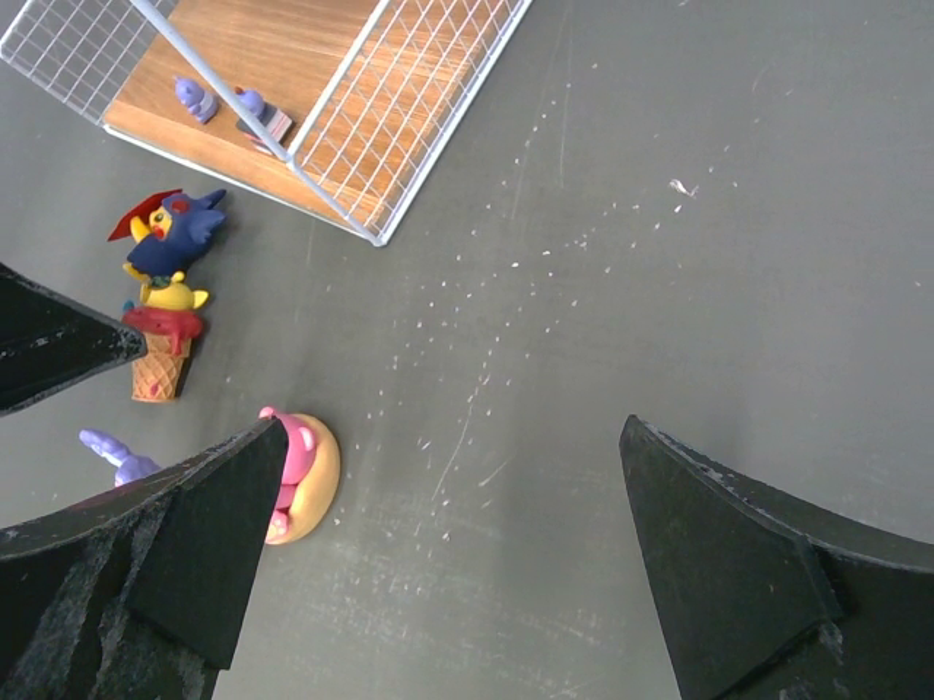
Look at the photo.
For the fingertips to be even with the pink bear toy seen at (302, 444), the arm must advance 0.06 metres.
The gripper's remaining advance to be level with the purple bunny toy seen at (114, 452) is 0.04 metres.
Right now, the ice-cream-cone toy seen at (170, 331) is 0.23 metres from the gripper tips.
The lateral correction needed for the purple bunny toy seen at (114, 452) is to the left.
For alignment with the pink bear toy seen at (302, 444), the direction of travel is left.
